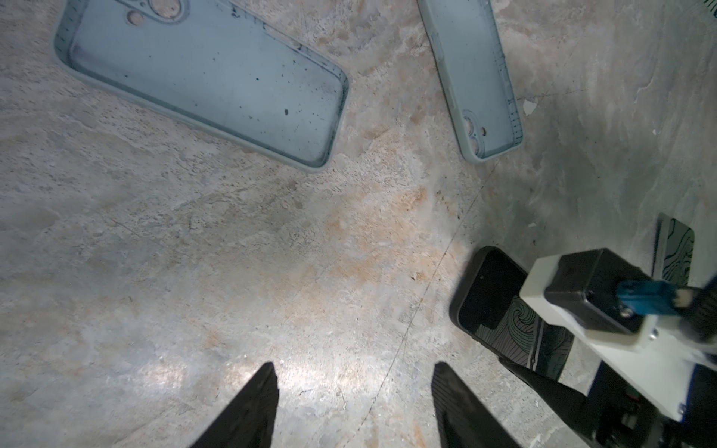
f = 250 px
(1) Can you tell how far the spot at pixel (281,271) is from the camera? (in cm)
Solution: The depth is 17.0cm.
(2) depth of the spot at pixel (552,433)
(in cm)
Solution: Roughly 26.2cm from the viewpoint.
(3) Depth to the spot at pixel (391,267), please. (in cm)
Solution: Maybe 19.9cm.
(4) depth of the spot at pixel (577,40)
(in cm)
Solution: Depth: 28.5cm.
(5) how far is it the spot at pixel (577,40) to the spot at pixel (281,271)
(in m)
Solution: The distance is about 0.395m.
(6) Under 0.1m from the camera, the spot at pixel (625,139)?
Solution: No.
